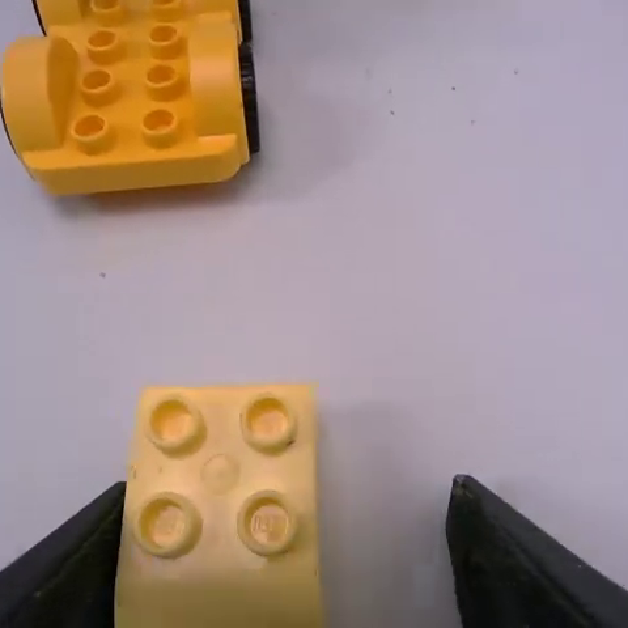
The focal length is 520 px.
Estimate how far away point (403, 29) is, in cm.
17.1
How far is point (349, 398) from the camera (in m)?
0.114
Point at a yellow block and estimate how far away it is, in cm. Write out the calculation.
Position in the image: (219, 523)
Opposite edges: (124, 506), (315, 506)
Apparent span = 315 - 124 = 191 px
Physical span ≈ 3.1 cm
Depth = focal length × physical span / apparent span = 520 × 3.1 / 191 = 8.4 cm
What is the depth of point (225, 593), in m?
0.077
